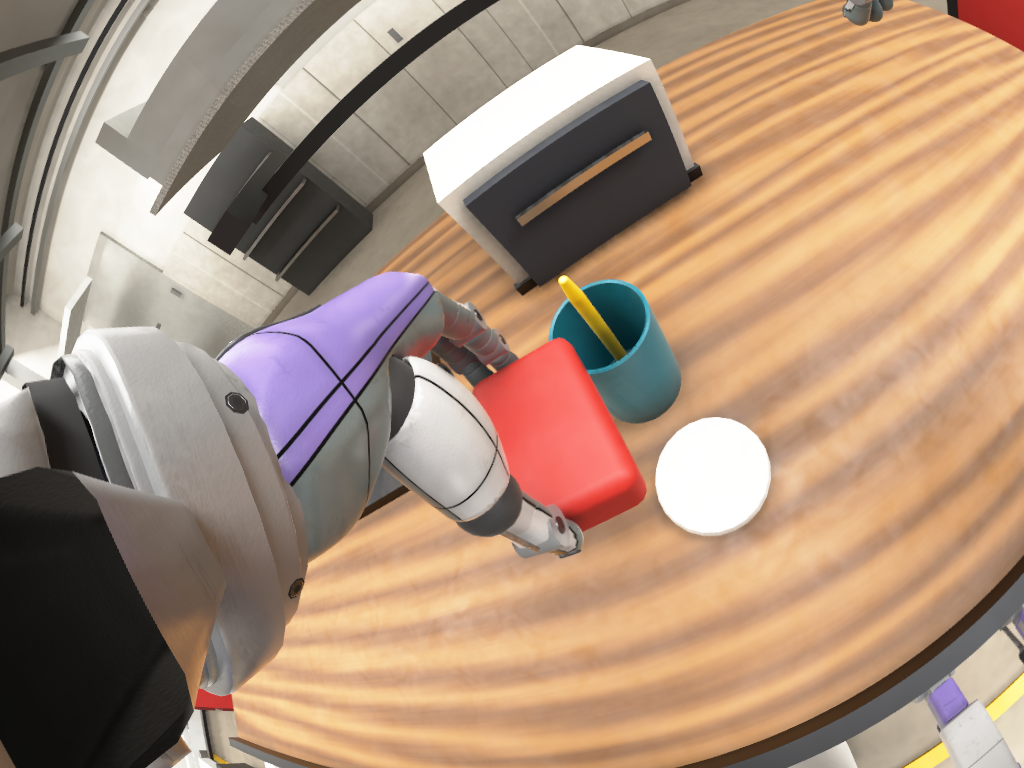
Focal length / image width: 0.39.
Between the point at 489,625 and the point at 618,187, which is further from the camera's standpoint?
the point at 618,187

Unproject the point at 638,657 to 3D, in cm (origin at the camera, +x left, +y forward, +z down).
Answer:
(-9.5, 23.8, 20.6)

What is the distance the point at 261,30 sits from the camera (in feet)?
2.933

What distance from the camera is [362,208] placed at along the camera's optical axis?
338.4 cm

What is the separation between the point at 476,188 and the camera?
0.352 metres

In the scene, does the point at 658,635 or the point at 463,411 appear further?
the point at 658,635

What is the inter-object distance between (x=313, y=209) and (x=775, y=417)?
12.142 ft

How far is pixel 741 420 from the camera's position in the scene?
27.2 centimetres

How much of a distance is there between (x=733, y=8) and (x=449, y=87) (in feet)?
8.919

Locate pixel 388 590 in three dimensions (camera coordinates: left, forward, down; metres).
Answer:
(0.143, 0.398, 0.238)

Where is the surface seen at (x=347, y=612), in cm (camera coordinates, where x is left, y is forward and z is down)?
(21.2, 41.9, 29.4)

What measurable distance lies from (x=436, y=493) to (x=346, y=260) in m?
3.810

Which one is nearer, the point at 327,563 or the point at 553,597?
the point at 553,597

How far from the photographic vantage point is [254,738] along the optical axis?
1.381ft

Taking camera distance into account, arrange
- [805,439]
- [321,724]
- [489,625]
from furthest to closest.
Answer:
[321,724] → [489,625] → [805,439]

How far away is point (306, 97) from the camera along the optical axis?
8.183 ft

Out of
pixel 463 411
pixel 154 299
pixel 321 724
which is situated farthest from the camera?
pixel 154 299

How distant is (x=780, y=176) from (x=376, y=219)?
3.709m

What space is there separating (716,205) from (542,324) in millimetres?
239

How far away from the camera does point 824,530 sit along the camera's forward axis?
0.663 ft

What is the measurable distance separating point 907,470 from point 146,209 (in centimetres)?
510.0

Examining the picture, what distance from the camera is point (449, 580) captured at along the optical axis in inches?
14.20

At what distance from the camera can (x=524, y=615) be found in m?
0.303
